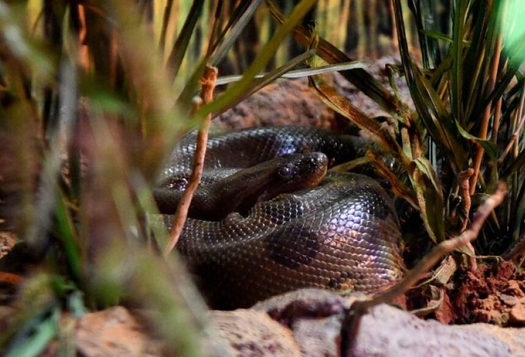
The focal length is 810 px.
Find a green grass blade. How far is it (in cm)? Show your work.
Position in the image: (301, 72)
Edge pixels: (216, 82), (367, 63)
Size in pixels = √((367 - 216)² + (82 - 63)²) = 152 px
Actual size ≈ 23.5 cm
Distance from the camera = focal length · actual size / size in pixels = 810 · 23.5 / 152 = 125.2 cm
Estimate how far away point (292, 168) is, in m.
1.765
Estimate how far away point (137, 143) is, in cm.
88.9
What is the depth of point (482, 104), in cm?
135.4
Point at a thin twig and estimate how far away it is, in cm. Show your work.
Position in the image: (197, 160)
Edge pixels: (166, 254), (213, 67)
Size in pixels = √((213 - 166)² + (254 - 67)²) = 193 px
Actual size ≈ 23.4 cm
Distance from the camera = focal length · actual size / size in pixels = 810 · 23.4 / 193 = 98.2 cm
